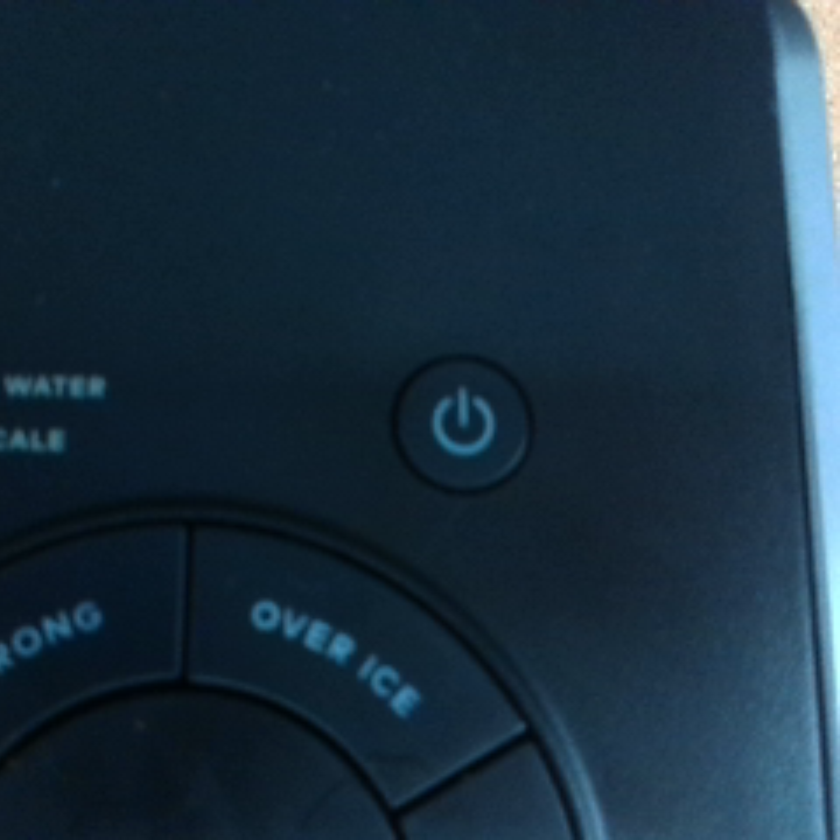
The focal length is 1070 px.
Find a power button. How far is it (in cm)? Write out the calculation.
Position in the image: (460, 411)
Endpoints: (397, 427), (526, 427)
Apparent size = 526 - 397 = 129 px
Actual size ≈ 1.1 cm
Distance = focal length · actual size / apparent size = 1070 · 1.1 / 129 = 9.1 cm
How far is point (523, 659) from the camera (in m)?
0.09
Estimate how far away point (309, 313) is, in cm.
9.5
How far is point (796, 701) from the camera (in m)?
0.09
